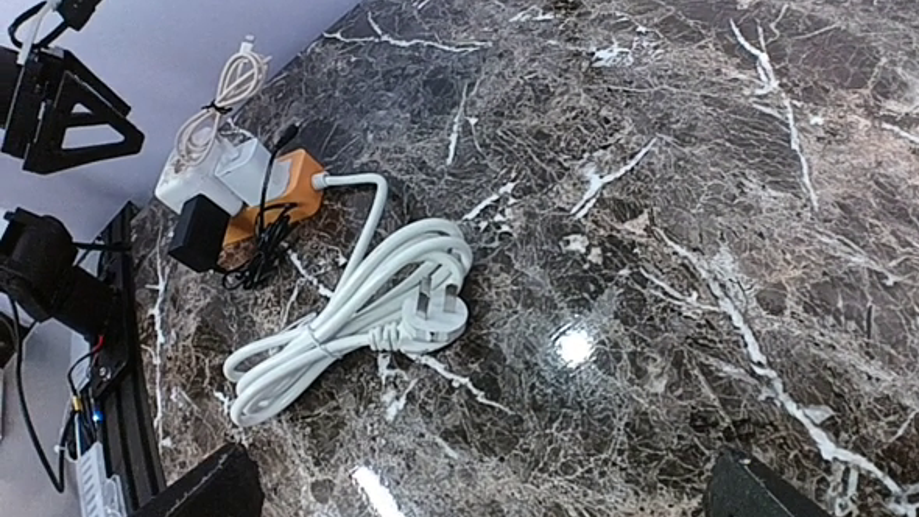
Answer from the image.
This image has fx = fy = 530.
If I add a logo on one half, which half makes it overlap the orange socket strip, right or left?
Left

If the plug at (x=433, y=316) and the orange socket strip were slid sideways until both sat on one line of sight from the camera, which would be hidden behind the other, the plug or the orange socket strip?
The orange socket strip

Coming at the orange socket strip from the side nearest the gripper: is that from the right or left in the image?
Right

